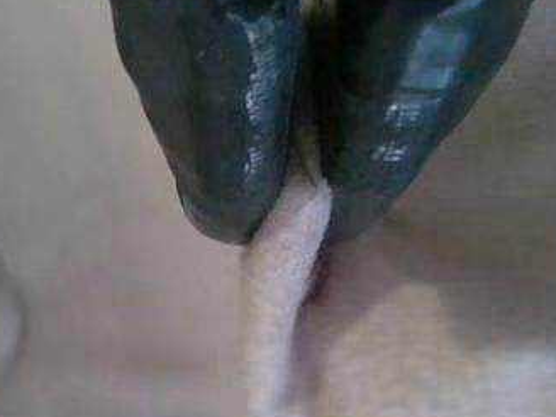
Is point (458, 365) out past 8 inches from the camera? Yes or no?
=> No.
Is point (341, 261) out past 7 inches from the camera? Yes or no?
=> No.
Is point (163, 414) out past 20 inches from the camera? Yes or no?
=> No.
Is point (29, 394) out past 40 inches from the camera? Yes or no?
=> No.
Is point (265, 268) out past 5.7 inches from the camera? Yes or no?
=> No.
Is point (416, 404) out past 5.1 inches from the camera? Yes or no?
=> No.
